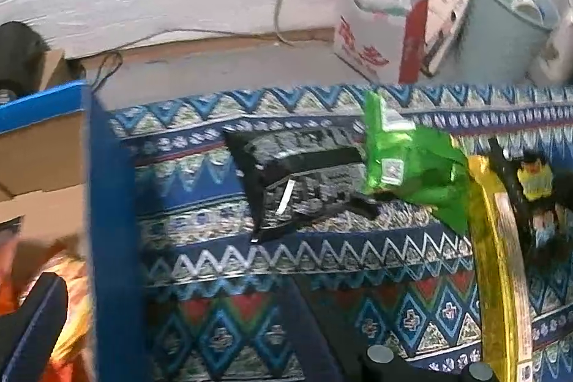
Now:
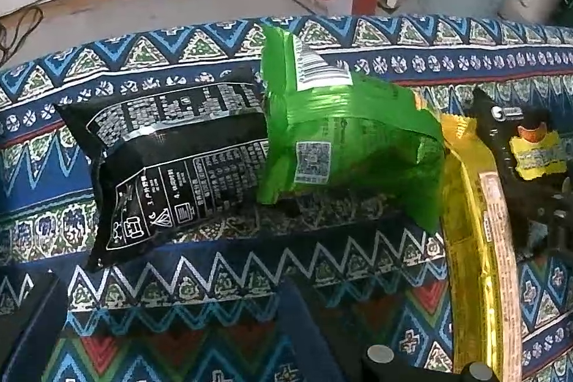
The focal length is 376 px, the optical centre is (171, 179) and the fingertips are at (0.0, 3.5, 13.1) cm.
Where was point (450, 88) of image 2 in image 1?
[475, 137]
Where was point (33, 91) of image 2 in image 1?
[183, 122]
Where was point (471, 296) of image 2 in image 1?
[492, 281]
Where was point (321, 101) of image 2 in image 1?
[397, 137]
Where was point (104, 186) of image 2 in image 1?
[257, 189]
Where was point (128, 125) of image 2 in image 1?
[279, 148]
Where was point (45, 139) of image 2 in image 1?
[196, 158]
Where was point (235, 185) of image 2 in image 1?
[345, 189]
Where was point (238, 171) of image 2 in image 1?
[346, 181]
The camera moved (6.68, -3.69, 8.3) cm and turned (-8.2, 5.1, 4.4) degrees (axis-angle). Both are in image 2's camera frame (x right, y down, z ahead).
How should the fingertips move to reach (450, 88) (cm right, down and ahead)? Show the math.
In image 1: (475, 137)
Lens distortion: too large to triangulate
Estimated depth ≈ 19.6 cm
Right of the camera ≈ 18.8 cm
Down from the camera ≈ -6.1 cm
From the fingertips = (right, down, depth) - fingertips = (18.8, -6.1, 19.6) - (0.0, 3.5, 13.1) = (18.8, -9.6, 6.5) cm
Between the fingers? no
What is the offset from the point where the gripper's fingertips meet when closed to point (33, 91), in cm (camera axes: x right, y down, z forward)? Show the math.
In image 1: (183, 122)
Lens distortion: too large to triangulate
Estimated depth ≈ 23.0 cm
Right of the camera ≈ -9.0 cm
Down from the camera ≈ -5.8 cm
From the fingertips = (right, down, depth) - fingertips = (-9.0, -5.8, 23.0) - (0.0, 3.5, 13.1) = (-9.0, -9.3, 9.9) cm
Between the fingers? no
